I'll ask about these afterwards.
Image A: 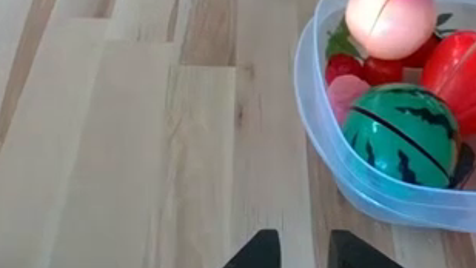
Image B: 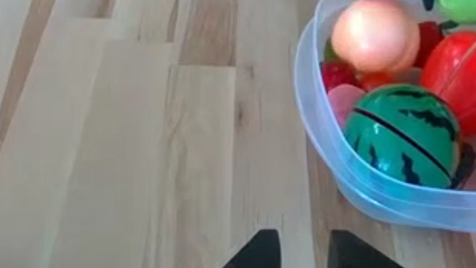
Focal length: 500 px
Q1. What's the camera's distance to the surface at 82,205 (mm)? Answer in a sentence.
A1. The camera is 272 mm from the surface at 82,205.

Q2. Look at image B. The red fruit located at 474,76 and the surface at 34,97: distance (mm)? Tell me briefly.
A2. Estimated: 257 mm.

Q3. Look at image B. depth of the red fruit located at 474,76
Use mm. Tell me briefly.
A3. Maybe 252 mm.

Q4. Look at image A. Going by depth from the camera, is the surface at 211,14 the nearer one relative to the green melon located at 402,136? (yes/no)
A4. No.

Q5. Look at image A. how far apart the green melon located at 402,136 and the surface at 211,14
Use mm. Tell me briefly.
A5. ~191 mm

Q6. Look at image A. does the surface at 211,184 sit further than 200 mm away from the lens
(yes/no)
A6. Yes.

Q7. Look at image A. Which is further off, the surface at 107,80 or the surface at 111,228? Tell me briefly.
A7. the surface at 107,80

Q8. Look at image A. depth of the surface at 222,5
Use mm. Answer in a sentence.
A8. It's about 378 mm away.

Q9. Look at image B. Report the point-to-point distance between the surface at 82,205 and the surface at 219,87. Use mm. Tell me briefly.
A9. Roughly 114 mm in a straight line.

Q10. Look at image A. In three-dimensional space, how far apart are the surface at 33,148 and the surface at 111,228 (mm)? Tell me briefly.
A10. Straight line: 73 mm.

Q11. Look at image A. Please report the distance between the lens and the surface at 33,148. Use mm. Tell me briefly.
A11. Roughly 295 mm.

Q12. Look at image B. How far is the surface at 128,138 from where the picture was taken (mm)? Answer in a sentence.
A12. It's 301 mm away.

